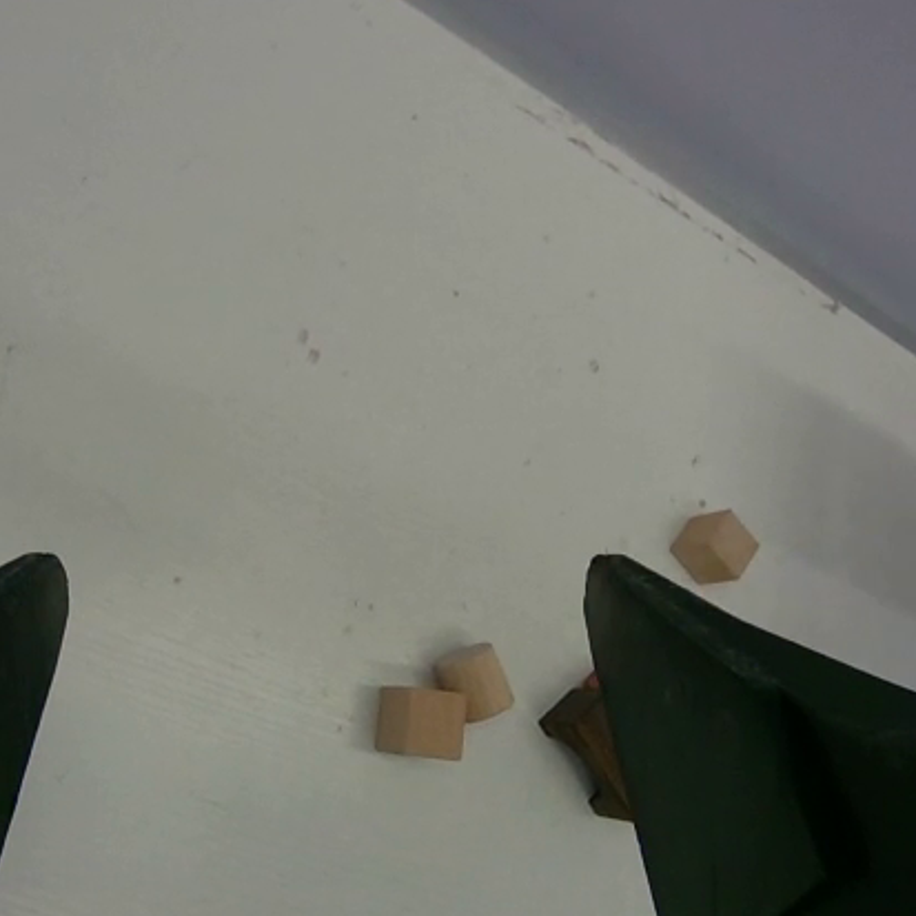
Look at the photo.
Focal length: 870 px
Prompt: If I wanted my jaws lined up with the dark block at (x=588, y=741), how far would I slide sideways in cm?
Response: Roughly 11.9 centimeters to the right for the dark block at (x=588, y=741).

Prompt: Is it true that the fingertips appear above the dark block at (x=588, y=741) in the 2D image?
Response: Yes.

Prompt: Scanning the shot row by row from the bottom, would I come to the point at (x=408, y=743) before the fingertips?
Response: Yes.

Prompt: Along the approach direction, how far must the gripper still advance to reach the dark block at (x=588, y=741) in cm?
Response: About 10.1 centimeters.

